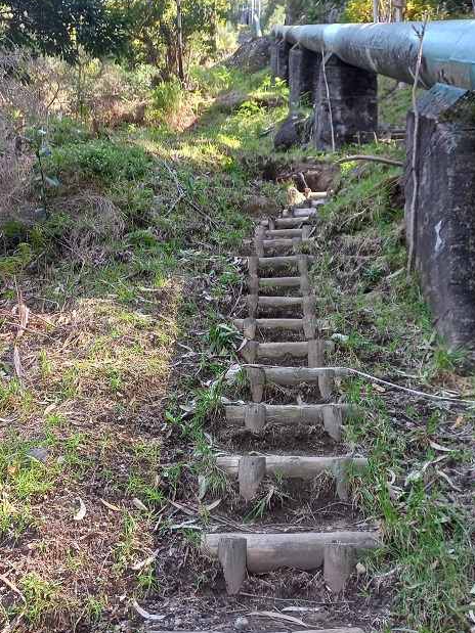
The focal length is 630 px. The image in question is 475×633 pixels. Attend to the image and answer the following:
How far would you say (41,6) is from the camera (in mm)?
9189

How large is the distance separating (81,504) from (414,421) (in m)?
1.80

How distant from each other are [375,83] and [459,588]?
8.41 meters

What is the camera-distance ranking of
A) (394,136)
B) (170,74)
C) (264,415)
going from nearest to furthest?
1. (264,415)
2. (394,136)
3. (170,74)

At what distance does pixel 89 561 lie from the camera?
105 inches

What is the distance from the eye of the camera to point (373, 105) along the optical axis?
9.33 metres

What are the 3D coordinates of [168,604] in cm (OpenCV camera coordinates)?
(-28, 118, 252)

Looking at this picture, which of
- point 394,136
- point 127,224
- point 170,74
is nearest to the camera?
point 127,224

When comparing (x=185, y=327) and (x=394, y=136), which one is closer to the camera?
(x=185, y=327)

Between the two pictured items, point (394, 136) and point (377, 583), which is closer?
point (377, 583)

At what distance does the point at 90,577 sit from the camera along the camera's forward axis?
2.60 meters

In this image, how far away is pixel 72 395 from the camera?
144 inches

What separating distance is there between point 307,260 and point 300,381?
1902mm

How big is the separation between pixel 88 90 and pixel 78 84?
1.46 meters

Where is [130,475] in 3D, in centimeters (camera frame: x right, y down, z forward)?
(-54, 80, 315)

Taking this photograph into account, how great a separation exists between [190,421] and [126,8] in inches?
669

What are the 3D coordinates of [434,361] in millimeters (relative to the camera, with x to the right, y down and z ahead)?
(1223, 280, 3814)

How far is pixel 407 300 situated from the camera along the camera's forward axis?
4.52 meters

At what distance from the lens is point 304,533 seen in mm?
2824

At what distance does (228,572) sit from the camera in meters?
2.63

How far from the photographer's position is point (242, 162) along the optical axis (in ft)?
29.1

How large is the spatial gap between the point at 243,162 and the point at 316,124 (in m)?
1.38

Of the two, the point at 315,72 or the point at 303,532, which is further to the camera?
the point at 315,72
